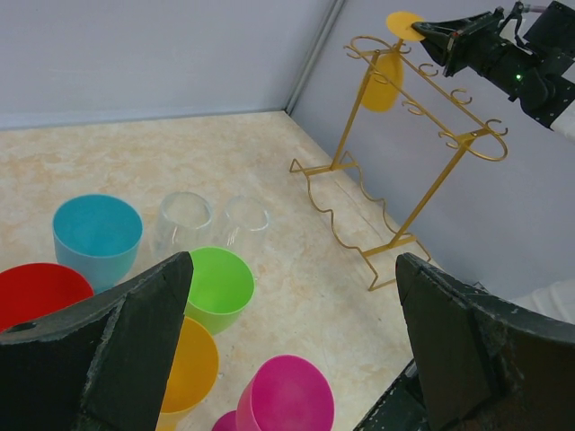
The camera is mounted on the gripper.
Scanning the picture right to left like Arabic text, which would you reach first, the red cup at (34,289) or the pink cup at (288,397)?
Options: the red cup | the pink cup

the pink cup

For a vector drawn from the blue cup at (99,228) to the green cup at (222,286) in image coordinates, does its horizontal component point right or left?
Options: right | left

right

If a crop box centered on the green cup at (222,286) were slid until it was centered on the blue cup at (99,228), would it slide right or left?
Options: left | right

left

From the camera's viewpoint, should the red cup at (34,289) be moved right or left to close the sideways gap to the pink cup at (288,397)?
Options: right | left

right

